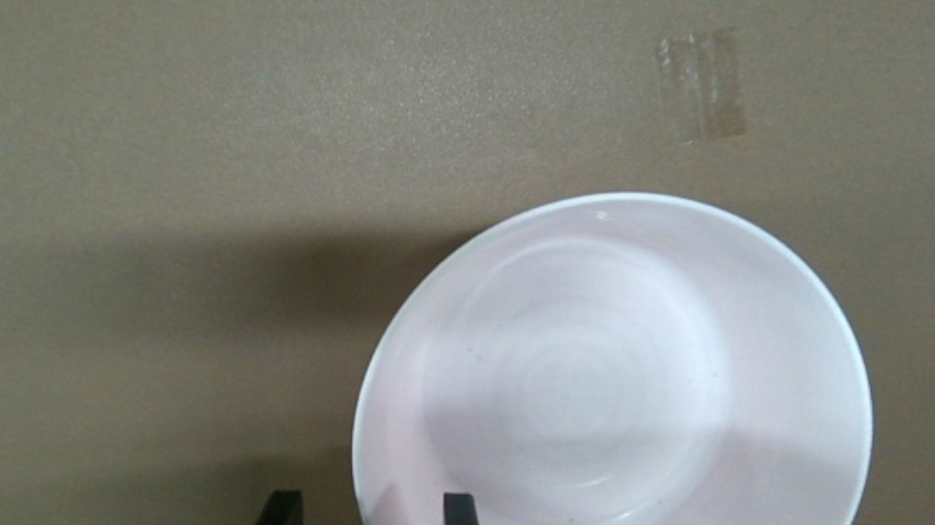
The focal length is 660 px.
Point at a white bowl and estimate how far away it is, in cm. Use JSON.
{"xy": [622, 368], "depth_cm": 19.1}
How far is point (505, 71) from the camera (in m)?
0.180
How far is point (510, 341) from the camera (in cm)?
18.9
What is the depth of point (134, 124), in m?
0.180
